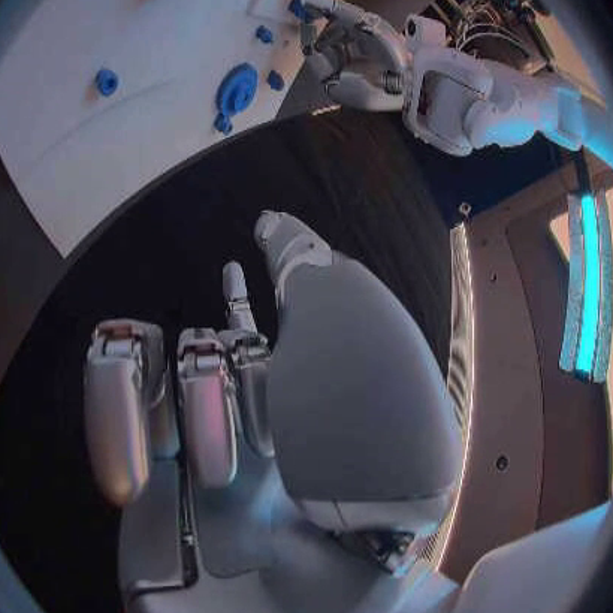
From the camera's viewpoint, the closer of pixel (444, 287) and the table @ (355, 160) is the table @ (355, 160).
From where the picture was taken, pixel (138, 153) is about one hundred thirty-four millimetres away.
From the viewpoint of this photo, pixel (241, 121) is two hundred fifty-five millimetres away.
Of pixel (266, 100) and pixel (434, 331), the lower depth value goes to pixel (266, 100).
The camera sees pixel (361, 239) at a depth of nine hundred twenty-five millimetres.
From the lens, pixel (355, 216) is about nine hundred thirty-two millimetres away.
